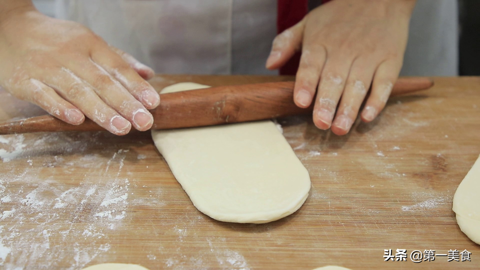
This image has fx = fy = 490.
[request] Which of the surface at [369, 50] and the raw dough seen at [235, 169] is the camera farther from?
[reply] The surface at [369, 50]
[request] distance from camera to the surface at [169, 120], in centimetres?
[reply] 41.7 cm
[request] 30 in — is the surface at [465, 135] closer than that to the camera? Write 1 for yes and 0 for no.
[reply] 1
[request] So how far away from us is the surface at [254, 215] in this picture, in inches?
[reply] 13.2 in
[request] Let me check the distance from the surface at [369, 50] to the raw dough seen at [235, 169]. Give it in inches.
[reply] 7.5 in
